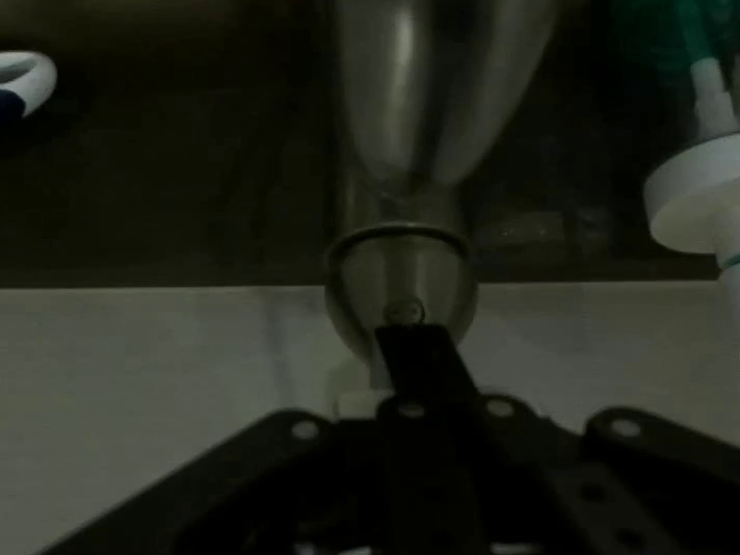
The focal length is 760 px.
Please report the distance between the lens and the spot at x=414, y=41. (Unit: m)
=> 0.101 m
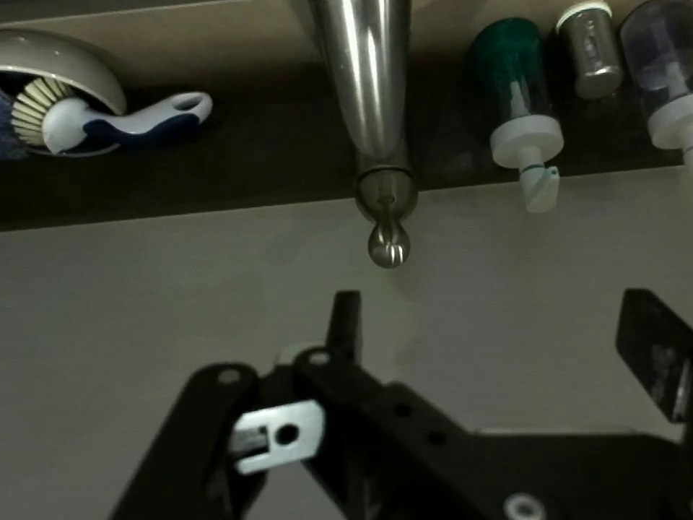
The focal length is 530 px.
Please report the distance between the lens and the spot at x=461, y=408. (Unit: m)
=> 0.467 m
